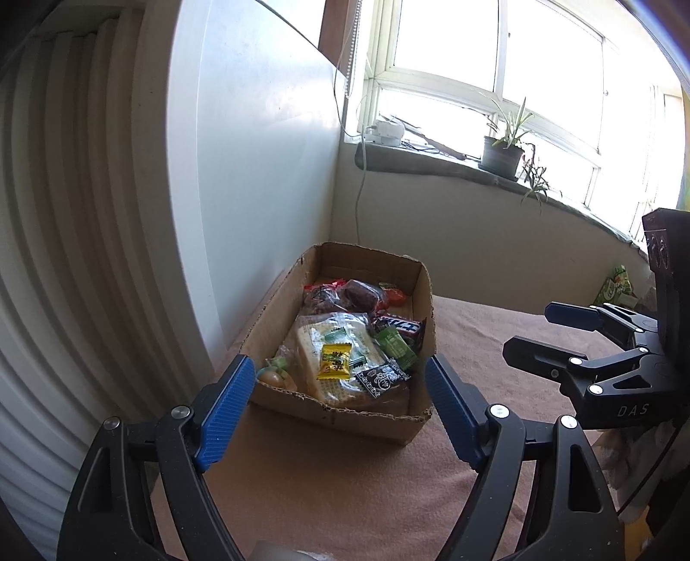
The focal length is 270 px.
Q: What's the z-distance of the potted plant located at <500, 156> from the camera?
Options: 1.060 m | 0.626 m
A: 0.626 m
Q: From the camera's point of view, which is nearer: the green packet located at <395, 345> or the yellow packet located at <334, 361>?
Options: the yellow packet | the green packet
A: the yellow packet
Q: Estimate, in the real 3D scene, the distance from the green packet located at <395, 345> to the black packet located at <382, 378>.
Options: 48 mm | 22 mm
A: 48 mm
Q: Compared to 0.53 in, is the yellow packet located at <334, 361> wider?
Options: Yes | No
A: Yes
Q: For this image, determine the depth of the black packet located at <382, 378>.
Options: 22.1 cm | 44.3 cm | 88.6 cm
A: 22.1 cm
